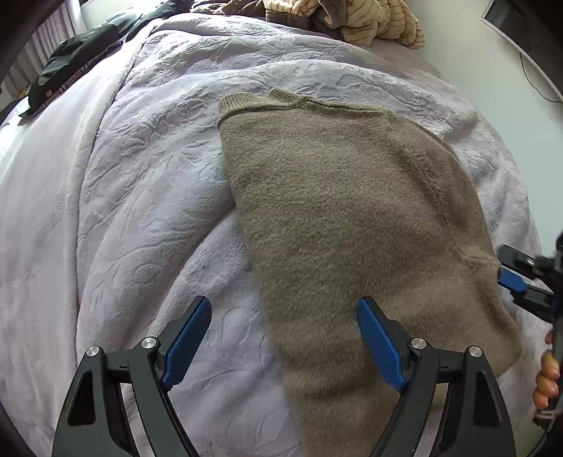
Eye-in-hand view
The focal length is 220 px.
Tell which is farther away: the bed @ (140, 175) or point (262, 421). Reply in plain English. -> Given the bed @ (140, 175) and point (262, 421), the farther one from the lens is the bed @ (140, 175).
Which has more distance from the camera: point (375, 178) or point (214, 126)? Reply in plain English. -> Depth comparison of point (214, 126) and point (375, 178): the farther is point (214, 126).
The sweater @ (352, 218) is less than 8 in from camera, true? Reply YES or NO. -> YES
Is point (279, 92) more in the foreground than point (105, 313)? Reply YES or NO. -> NO
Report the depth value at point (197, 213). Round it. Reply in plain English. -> Point (197, 213) has a depth from the camera of 6 in.
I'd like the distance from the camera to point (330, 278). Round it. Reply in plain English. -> Point (330, 278) sits 4 in from the camera.
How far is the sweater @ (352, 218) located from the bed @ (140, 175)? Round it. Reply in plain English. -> The vector from the sweater @ (352, 218) to the bed @ (140, 175) has a length of 7 in.
